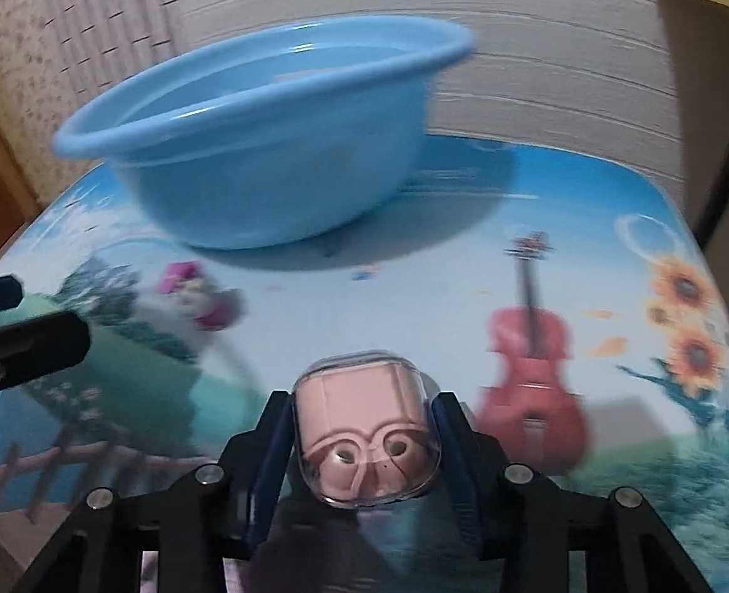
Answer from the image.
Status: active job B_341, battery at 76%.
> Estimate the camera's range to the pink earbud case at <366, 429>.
9.8 cm.
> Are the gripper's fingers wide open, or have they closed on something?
They have closed on a small case with a clear cover.
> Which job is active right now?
B_341
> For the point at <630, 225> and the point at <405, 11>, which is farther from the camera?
The point at <405, 11>.
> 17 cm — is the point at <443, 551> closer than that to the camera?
Yes.
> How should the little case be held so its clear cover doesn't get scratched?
Gently, by its sides
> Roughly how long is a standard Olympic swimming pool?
50 metres
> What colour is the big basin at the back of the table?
The basin is light blue.
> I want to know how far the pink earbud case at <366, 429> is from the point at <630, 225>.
20.9 cm.
